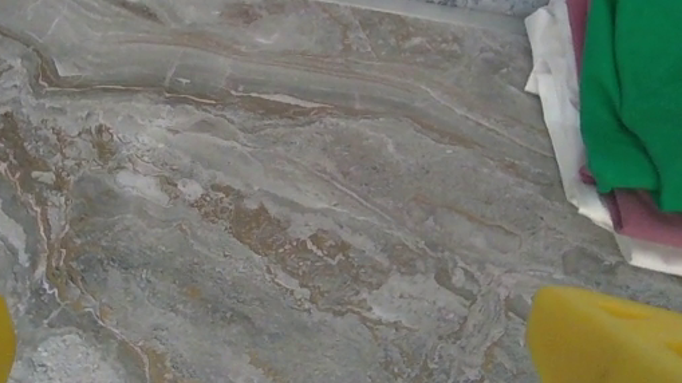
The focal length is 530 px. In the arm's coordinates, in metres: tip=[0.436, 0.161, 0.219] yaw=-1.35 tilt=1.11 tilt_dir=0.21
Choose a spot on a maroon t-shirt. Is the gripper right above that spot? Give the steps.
Maroon t-shirt: at (639, 214)
Where the gripper would land: below the picture
Offset right in the picture ≈ 0.206 m
Offset up in the picture ≈ 0.102 m
Picture right, in the arm's axes = (cos(yaw), sin(yaw)) = (cos(-1.35), sin(-1.35)) = (0.219, -0.976)
Picture up, in the arm's axes = (-sin(yaw), cos(yaw)) = (0.976, 0.219)
Move = offset right × picture right + offset up × picture up = 0.206 × (0.219, -0.976) + 0.102 × (0.976, 0.219) = (0.145, -0.179) m
Target = tip + move = (0.436, 0.161) + (0.145, -0.179) = (0.581, -0.018) m
Length of the move = √(0.145² + (-0.179)²) = 0.230 m
Lined up (within 0.02 m)? 0.230 ≥ 0.02, so no
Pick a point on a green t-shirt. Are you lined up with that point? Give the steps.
Green t-shirt: at (639, 64)
Where the gripper would land: below the picture
Offset right in the picture ≈ 0.229 m
Offset up in the picture ≈ 0.187 m
Picture right, in the arm's axes = (cos(yaw), sin(yaw)) = (cos(-1.35), sin(-1.35)) = (0.219, -0.976)
Picture up, in the arm's axes = (-sin(yaw), cos(yaw)) = (0.976, 0.219)
Move = offset right × picture right + offset up × picture up = 0.229 × (0.219, -0.976) + 0.187 × (0.976, 0.219) = (0.233, -0.183) m
Target = tip + move = (0.436, 0.161) + (0.233, -0.183) = (0.669, -0.022) m
Length of the move = √(0.233² + (-0.183)²) = 0.296 m
Lined up (within 0.02 m)? 0.296 ≥ 0.02, so no
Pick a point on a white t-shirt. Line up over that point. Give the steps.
White t-shirt: at (566, 118)
Where the gripper would land: below the picture
Offset right in the picture ≈ 0.203 m
Offset up in the picture ≈ 0.184 m
Picture right, in the arm's axes = (cos(yaw), sin(yaw)) = (cos(-1.35), sin(-1.35)) = (0.219, -0.976)
Picture up, in the arm's axes = (-sin(yaw), cos(yaw)) = (0.976, 0.219)
Move = offset right × picture right + offset up × picture up = 0.203 × (0.219, -0.976) + 0.184 × (0.976, 0.219) = (0.224, -0.158) m
Target = tip + move = (0.436, 0.161) + (0.224, -0.158) = (0.660, 0.003) m
Length of the move = √(0.224² + (-0.158)²) = 0.274 m
Lined up already (within 0.02 m)? 0.274 ≥ 0.02, so no
